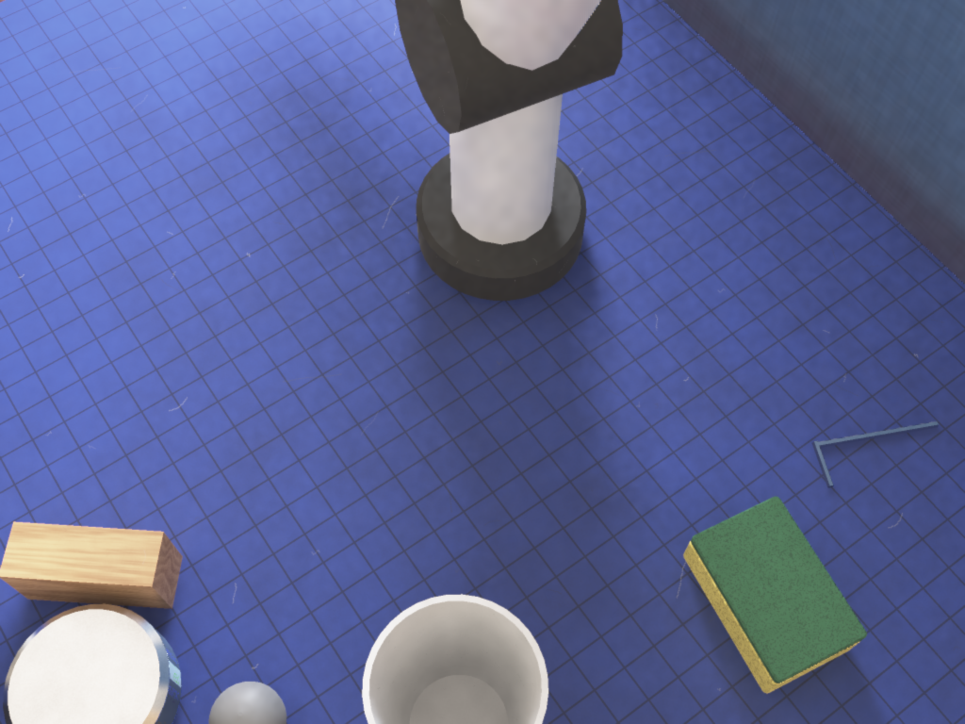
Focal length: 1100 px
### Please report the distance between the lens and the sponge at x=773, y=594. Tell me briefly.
That's 592mm.

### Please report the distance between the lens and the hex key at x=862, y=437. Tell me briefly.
That's 666mm.

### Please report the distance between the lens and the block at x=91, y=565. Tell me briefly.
That's 586mm.

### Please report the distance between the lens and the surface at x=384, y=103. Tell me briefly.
That's 792mm.

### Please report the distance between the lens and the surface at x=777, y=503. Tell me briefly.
That's 616mm.

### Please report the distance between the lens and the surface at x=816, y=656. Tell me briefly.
That's 577mm.

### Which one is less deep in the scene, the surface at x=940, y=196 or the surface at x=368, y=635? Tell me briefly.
The surface at x=368, y=635, it seems.

